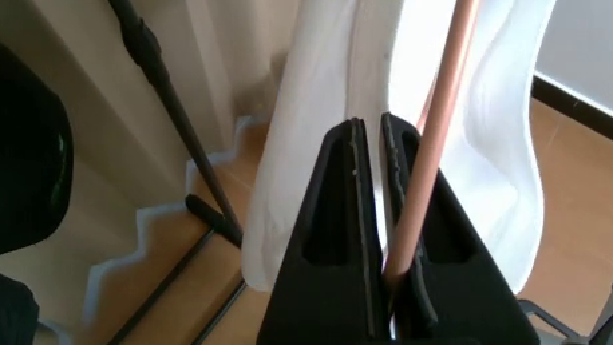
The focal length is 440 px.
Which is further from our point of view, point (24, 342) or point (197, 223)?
point (197, 223)

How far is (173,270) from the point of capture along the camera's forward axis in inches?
46.70

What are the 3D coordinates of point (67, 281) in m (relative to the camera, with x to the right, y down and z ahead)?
(-0.537, 0.245, 1.029)

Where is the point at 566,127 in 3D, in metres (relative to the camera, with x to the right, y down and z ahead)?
(0.847, -0.145, 1.342)

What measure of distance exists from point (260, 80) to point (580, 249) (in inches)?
39.95

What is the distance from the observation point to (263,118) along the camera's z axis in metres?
1.37

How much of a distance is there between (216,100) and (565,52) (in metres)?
1.00

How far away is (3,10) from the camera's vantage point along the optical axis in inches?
21.91

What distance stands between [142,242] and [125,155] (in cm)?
36.3

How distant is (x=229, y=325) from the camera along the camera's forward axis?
112.1cm

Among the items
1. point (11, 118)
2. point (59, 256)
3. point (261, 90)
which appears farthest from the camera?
point (261, 90)

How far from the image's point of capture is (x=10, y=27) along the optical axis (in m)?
0.58

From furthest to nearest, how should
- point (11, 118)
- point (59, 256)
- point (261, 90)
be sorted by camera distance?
point (261, 90) > point (59, 256) > point (11, 118)

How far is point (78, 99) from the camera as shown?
2.430 feet

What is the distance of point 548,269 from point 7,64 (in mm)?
1256

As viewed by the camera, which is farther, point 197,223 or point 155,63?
point 197,223

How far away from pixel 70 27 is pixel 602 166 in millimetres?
1426

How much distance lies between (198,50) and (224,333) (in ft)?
2.25

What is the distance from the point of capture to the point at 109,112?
0.82m

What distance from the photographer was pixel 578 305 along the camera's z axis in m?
1.11

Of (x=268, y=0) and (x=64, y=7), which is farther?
(x=268, y=0)

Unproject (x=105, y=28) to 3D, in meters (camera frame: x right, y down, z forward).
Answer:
(-0.315, -0.228, 0.696)

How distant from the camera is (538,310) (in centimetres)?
92.3
